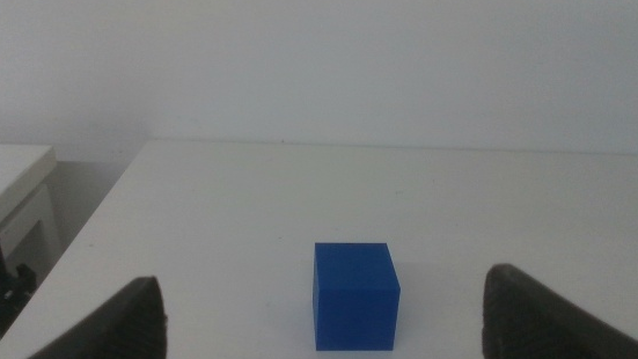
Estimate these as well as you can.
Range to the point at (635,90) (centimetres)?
60.2 cm.
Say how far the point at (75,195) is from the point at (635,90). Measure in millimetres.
703 mm.
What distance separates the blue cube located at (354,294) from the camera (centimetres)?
32.0 cm.
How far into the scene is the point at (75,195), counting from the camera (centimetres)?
70.1 cm.
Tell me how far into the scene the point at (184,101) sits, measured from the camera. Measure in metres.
0.631 m.
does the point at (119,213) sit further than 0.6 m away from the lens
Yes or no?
No.
